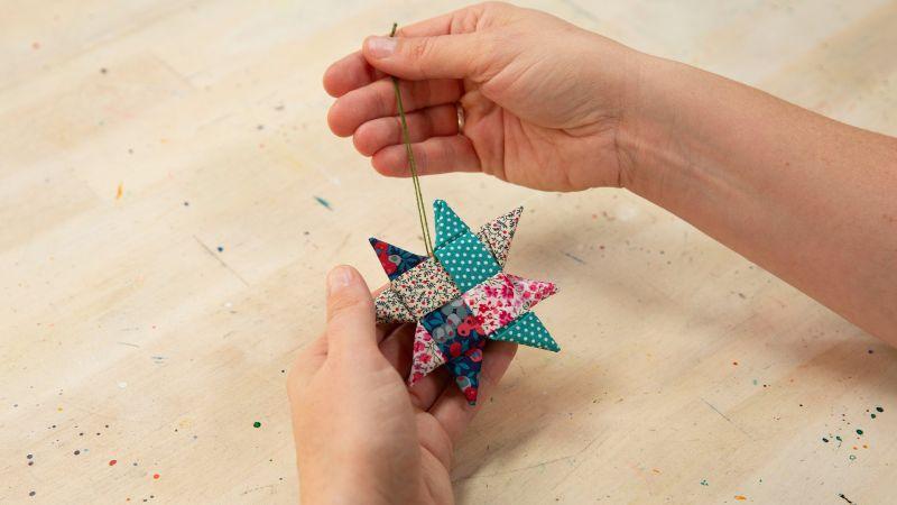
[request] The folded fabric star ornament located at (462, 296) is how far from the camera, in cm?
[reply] 51.1 cm
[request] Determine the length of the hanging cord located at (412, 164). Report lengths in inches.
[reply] 4.1 in
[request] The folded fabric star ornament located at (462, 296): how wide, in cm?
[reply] 8.3 cm
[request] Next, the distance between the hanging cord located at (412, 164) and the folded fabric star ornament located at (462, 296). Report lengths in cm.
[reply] 8.8 cm
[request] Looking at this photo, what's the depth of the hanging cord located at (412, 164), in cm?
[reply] 57.4 cm
